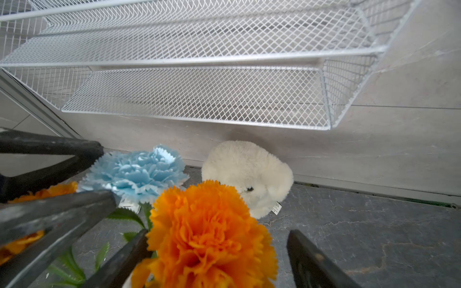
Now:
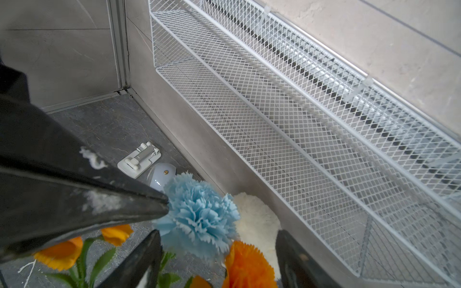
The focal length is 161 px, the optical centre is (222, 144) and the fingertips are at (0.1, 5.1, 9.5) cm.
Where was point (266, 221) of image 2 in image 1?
[241, 152]
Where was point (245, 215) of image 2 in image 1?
[221, 162]
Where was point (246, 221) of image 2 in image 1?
[224, 166]
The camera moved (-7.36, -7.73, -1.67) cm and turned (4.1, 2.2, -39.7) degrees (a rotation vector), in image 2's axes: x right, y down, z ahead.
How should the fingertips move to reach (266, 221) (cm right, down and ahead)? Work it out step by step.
Match in image 1: (241, 152)
Lens distortion: small, but non-square pixels can throw off triangulation
Estimated depth ≈ 27.4 cm
Right of the camera ≈ 7.6 cm
Down from the camera ≈ 12.2 cm
Offset = (right, down, depth) − fingertips = (7.6, 12.2, 27.4) − (0.1, 5.1, 9.5) = (7.5, 7.1, 17.9) cm
Between the fingers? no
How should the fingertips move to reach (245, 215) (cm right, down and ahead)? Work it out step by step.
Match in image 1: (221, 162)
Lens distortion: small, but non-square pixels can throw off triangulation
Estimated depth ≈ 27.4 cm
Right of the camera ≈ 4.1 cm
Down from the camera ≈ 11.4 cm
Offset = (right, down, depth) − fingertips = (4.1, 11.4, 27.4) − (0.1, 5.1, 9.5) = (4.0, 6.3, 17.9) cm
Between the fingers? no
